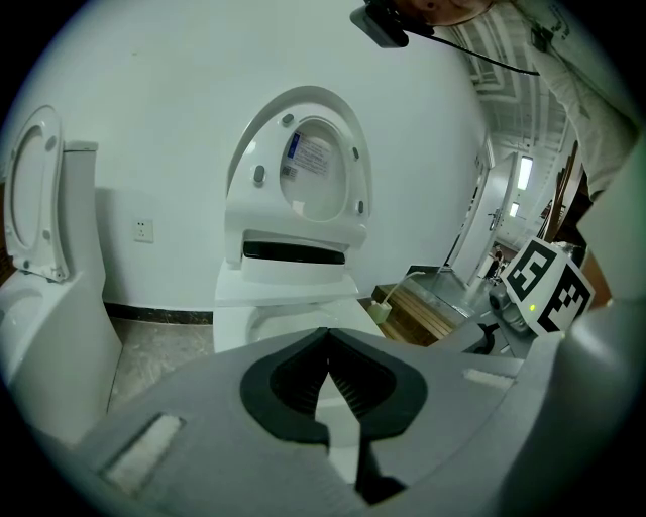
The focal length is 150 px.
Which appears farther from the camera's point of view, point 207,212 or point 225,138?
point 207,212

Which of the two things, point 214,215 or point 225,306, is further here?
point 214,215

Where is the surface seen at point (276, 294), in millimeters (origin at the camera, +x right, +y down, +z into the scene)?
(-115, 92, 350)

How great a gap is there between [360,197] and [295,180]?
0.660ft

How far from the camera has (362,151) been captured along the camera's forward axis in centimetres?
43.1

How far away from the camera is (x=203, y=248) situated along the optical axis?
463 mm

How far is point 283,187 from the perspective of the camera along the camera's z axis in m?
0.39

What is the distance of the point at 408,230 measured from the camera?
0.99 meters

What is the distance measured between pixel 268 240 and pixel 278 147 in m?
0.22

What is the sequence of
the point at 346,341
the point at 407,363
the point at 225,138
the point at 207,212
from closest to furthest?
the point at 407,363 < the point at 346,341 < the point at 225,138 < the point at 207,212

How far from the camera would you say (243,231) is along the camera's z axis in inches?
11.98

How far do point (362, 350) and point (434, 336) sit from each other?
978mm

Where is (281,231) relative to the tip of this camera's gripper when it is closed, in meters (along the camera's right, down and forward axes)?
(-0.109, -0.111, 0.238)

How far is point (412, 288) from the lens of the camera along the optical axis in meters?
1.16

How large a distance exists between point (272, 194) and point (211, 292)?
0.51 metres

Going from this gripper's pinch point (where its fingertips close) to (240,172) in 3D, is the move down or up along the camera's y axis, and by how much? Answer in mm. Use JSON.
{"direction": "up", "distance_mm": 226}

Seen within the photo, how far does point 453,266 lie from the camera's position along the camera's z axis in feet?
7.17

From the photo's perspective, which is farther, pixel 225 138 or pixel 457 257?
pixel 457 257

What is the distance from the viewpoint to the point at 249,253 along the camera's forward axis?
328 millimetres

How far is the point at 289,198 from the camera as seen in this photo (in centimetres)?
40.8

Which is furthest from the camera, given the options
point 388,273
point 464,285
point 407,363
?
point 464,285

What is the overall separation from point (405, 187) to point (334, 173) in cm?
57.4

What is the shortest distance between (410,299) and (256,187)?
3.827 ft

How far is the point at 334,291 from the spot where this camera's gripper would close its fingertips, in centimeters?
34.0

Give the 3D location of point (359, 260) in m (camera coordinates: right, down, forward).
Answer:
(0.212, 0.023, 0.887)

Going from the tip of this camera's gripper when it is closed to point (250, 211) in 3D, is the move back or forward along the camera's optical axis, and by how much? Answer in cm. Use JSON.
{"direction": "forward", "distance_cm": 18.2}

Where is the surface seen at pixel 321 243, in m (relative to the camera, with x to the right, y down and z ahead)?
(-0.008, -0.035, 0.435)
